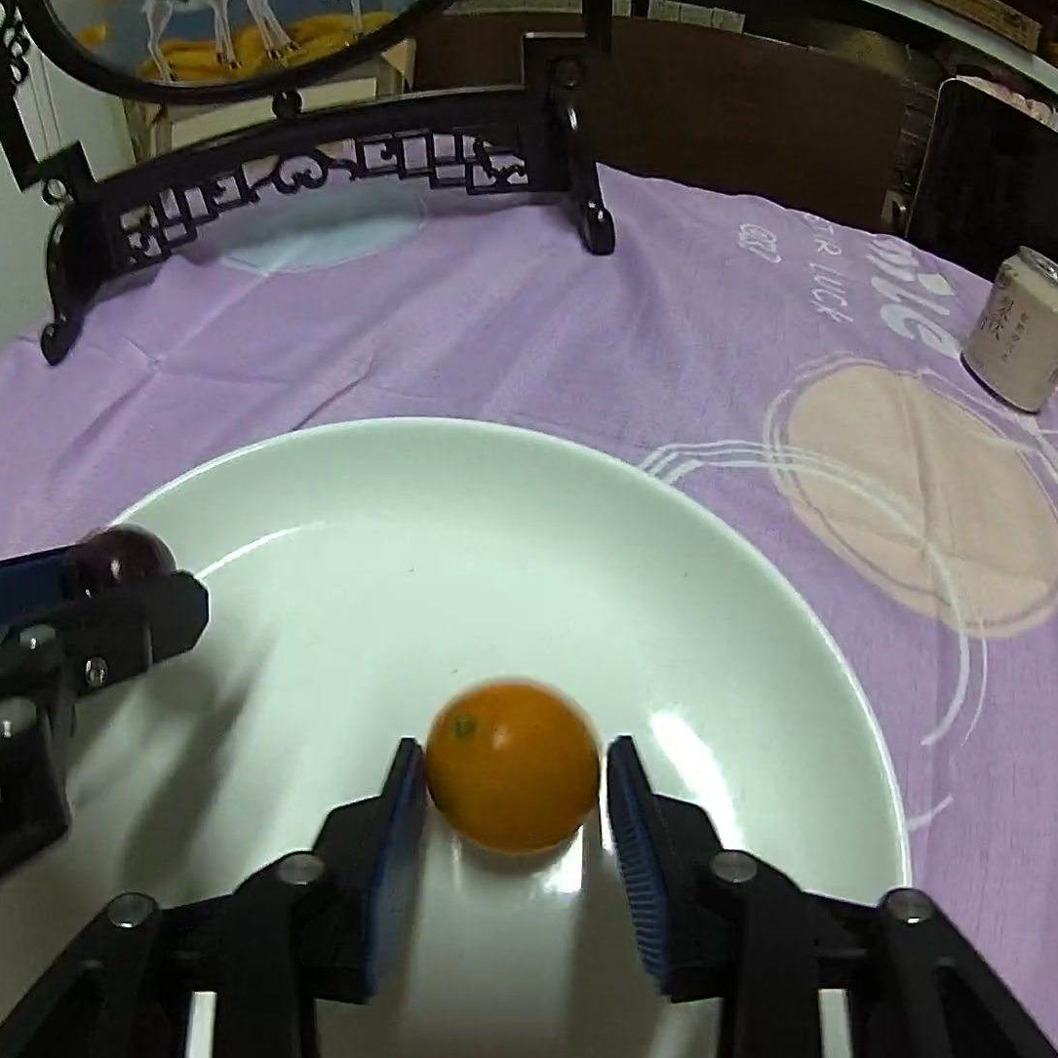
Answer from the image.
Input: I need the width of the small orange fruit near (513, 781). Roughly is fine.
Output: about 3 cm
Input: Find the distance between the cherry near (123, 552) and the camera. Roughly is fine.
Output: about 11 cm
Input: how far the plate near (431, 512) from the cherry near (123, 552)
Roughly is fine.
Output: about 9 cm
